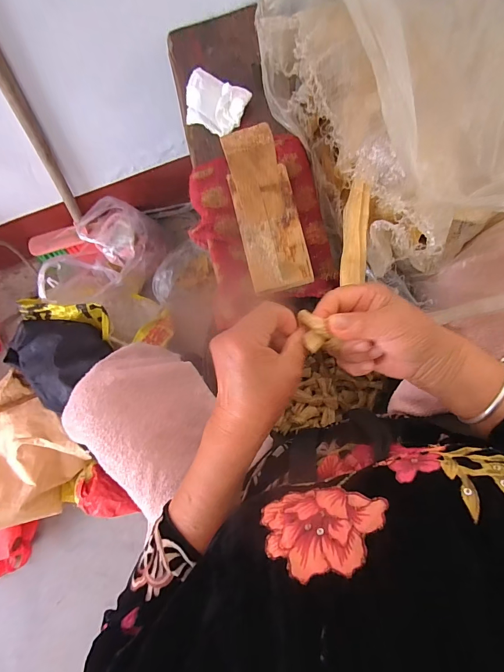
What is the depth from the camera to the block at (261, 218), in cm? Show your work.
Edges: (245, 128), (285, 290)
Real size across the view ~ 17.1 cm
Apparent size = sqrt((285 - 245)**2 + (290 - 128)**2) = 167 px
Focal length ~ 350 px
Distance from the camera = focal length * real size / apparent size = 350 * 17.1 / 167 = 35.8 cm
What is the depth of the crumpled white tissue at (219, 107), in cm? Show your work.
Edges: (186, 89), (244, 113)
Real size across the view ~ 7.8 cm
Apparent size = sqrt((244 - 186)**2 + (113 - 89)**2) = 63 px
Distance from the camera = focal length * real size / apparent size = 350 * 7.8 / 63 = 43.3 cm
